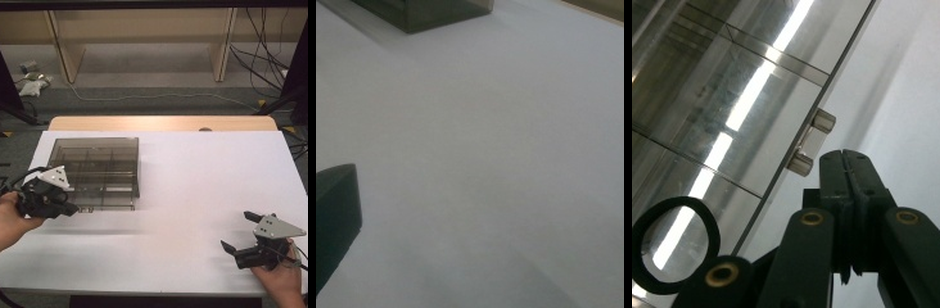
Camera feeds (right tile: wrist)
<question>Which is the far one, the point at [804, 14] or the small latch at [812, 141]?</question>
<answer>The point at [804, 14].</answer>
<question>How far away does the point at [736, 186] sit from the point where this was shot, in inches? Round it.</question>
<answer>9 in.</answer>
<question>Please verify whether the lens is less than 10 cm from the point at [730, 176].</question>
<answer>Nope.</answer>
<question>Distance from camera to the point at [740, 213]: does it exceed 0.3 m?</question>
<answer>Nope.</answer>
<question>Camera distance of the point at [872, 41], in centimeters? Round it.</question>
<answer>24 cm.</answer>
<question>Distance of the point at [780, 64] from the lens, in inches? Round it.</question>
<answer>9 in.</answer>
